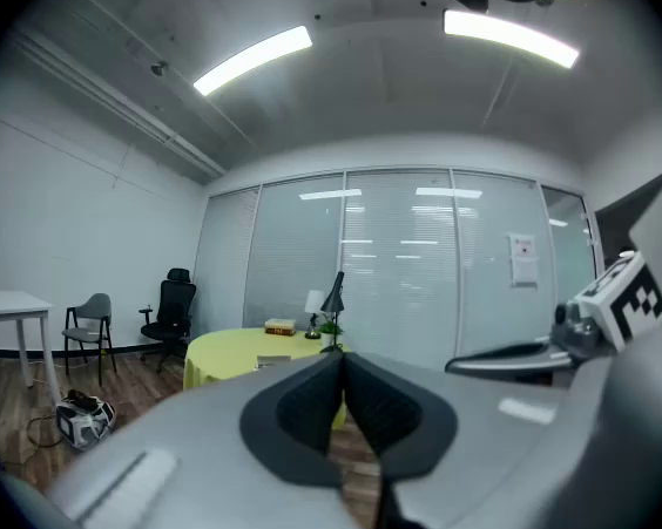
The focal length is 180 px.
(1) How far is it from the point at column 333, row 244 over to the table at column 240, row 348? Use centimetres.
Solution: 118.8 cm.
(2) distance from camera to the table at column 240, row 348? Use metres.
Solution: 0.908 m.
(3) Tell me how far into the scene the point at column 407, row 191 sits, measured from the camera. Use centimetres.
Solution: 158.5 cm.
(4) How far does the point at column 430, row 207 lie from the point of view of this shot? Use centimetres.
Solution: 149.9 cm.
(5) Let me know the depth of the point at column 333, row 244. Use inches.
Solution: 67.1 in.
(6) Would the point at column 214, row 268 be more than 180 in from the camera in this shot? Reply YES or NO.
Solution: NO.
